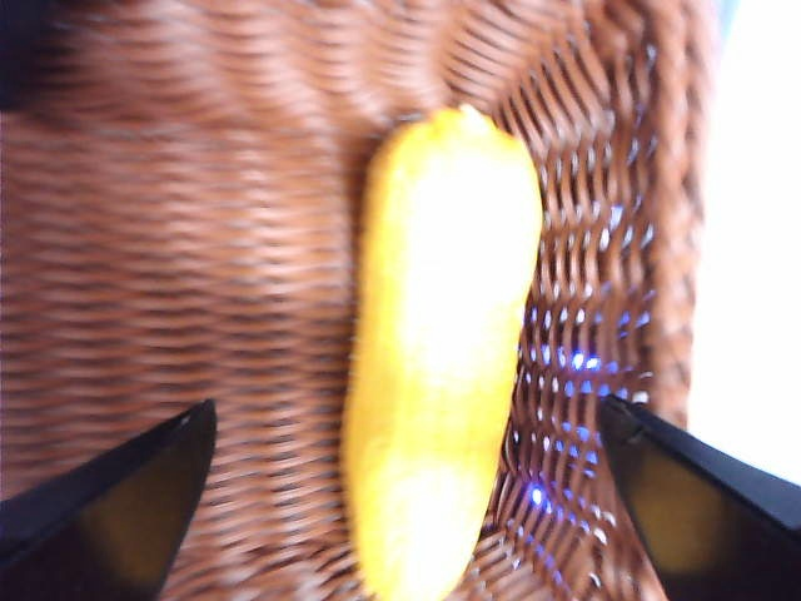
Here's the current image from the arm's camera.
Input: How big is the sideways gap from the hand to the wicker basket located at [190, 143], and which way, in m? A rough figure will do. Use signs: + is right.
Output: -0.07
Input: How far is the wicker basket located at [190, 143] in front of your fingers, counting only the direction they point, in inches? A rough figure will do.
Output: 3
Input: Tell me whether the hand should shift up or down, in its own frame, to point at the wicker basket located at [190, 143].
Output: up
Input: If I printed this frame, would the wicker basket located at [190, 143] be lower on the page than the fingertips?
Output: no
